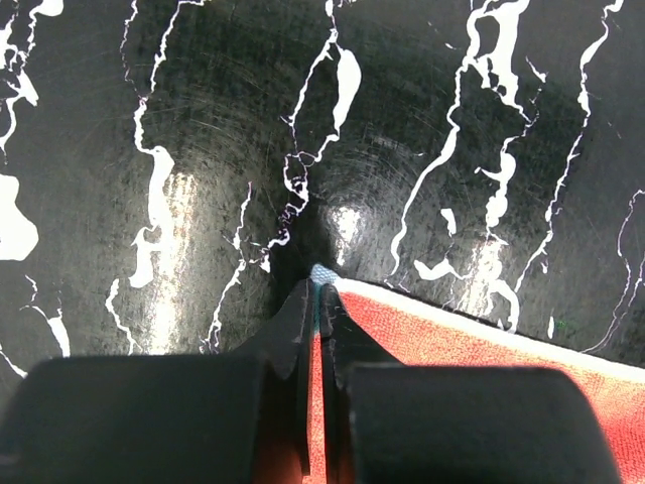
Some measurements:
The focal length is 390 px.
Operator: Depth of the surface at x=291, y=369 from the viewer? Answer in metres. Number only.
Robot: 0.072
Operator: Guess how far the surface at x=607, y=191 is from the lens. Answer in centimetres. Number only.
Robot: 15.8
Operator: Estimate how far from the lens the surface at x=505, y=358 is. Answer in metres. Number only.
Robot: 0.166
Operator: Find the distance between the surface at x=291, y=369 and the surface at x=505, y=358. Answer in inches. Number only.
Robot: 5.1
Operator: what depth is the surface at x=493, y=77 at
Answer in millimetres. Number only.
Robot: 143
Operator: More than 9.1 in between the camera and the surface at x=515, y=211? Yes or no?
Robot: No
